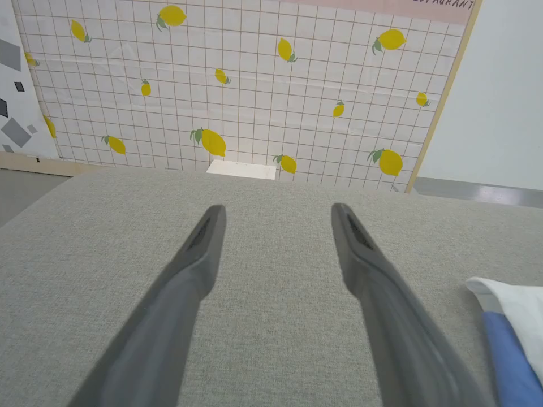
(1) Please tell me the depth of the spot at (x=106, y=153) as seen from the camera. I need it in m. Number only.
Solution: 0.992
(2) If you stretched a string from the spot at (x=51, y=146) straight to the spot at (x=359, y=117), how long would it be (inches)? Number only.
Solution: 43.2
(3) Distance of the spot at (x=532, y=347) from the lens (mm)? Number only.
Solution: 202
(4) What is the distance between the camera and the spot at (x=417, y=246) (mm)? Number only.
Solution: 320
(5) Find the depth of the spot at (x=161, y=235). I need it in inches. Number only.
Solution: 12.2
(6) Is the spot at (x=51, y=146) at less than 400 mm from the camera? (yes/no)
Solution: no
